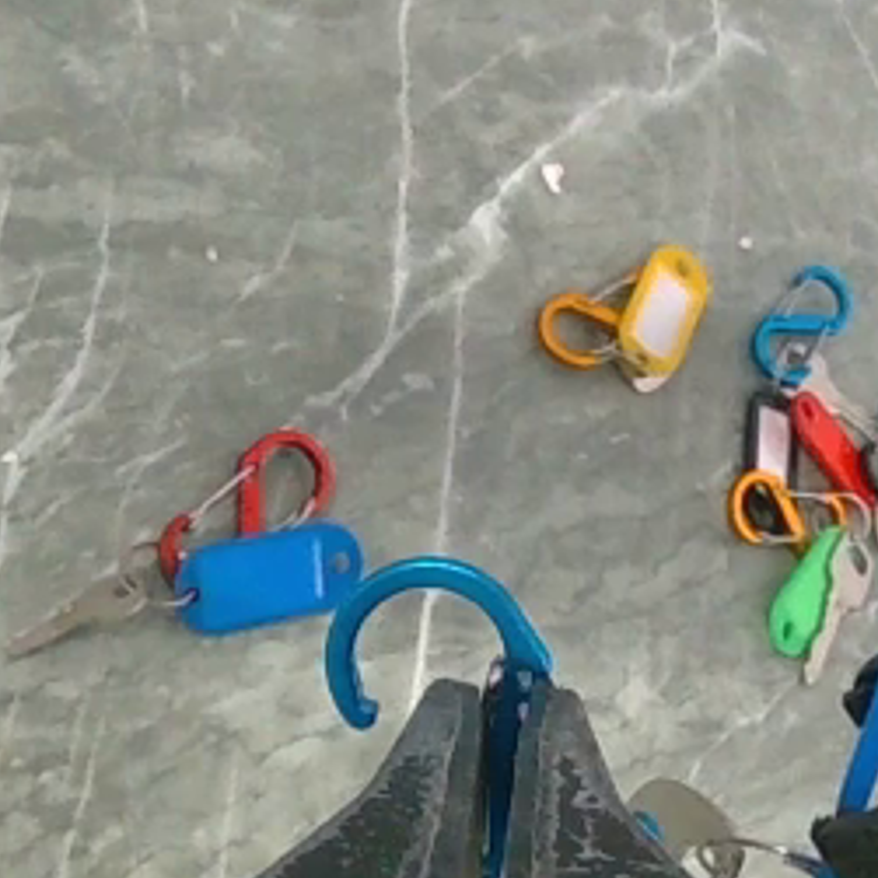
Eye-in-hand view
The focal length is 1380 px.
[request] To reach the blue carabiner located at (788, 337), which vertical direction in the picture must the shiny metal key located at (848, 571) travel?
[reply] up
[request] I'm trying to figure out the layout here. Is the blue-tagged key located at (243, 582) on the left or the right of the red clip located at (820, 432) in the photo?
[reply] left
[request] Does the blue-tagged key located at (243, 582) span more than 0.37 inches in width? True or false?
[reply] true
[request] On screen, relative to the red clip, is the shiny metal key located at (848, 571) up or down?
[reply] down
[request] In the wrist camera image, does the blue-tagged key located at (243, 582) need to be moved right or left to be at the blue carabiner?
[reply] right
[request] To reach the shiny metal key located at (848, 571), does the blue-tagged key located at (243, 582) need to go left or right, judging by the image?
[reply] right
